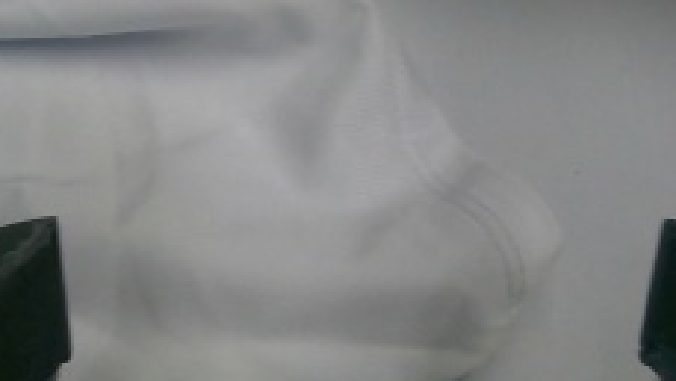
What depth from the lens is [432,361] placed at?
132 mm

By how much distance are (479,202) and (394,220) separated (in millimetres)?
24

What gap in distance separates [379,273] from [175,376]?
1.92 inches

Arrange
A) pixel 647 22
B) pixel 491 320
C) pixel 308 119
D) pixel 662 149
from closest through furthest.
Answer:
1. pixel 491 320
2. pixel 308 119
3. pixel 662 149
4. pixel 647 22

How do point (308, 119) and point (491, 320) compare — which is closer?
point (491, 320)

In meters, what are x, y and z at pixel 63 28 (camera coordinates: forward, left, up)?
(0.150, 0.066, 0.039)

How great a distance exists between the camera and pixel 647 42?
21.8 cm

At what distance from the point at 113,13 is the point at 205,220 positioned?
5.7cm

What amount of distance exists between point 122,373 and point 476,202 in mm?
91

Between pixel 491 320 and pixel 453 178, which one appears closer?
pixel 491 320

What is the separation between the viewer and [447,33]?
0.193 m

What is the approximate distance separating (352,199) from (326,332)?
0.035m

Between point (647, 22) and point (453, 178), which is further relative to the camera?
point (647, 22)

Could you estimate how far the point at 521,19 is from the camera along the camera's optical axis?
20.7 cm

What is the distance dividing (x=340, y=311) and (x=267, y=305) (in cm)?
1.6

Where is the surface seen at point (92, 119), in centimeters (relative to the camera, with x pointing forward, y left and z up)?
(14.5, 5.7, 1.6)

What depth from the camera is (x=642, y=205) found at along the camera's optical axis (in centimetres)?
17.4

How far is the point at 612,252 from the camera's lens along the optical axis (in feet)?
0.531

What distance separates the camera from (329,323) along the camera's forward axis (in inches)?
5.16

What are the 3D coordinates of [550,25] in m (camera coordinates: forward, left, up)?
(0.209, -0.067, 0.052)

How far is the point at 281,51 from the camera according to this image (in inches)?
6.77

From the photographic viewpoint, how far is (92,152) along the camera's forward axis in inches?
5.53

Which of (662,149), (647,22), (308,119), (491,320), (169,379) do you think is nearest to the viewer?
(169,379)
